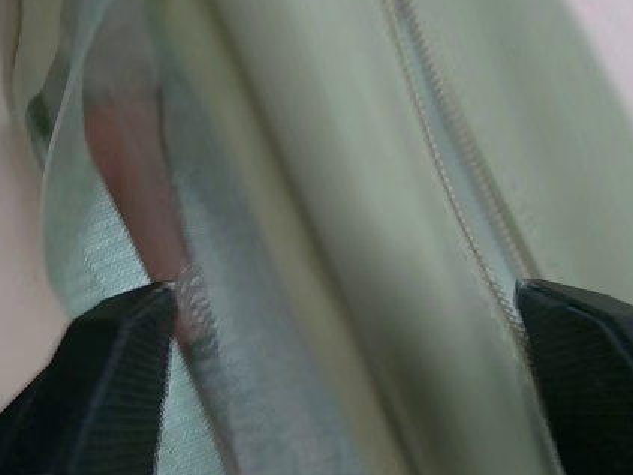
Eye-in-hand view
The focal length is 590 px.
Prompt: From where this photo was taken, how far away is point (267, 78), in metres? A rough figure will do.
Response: Estimated at 0.09 metres.

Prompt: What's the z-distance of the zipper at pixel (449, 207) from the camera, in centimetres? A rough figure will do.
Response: Maybe 10 centimetres.

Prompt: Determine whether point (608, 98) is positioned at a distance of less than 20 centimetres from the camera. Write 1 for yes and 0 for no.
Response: 1

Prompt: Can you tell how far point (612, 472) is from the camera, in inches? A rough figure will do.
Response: Somewhere near 3 inches.

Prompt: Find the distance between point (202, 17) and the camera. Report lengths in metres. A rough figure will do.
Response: Depth: 0.09 metres.

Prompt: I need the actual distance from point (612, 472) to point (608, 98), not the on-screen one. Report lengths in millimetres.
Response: They're about 81 millimetres apart.

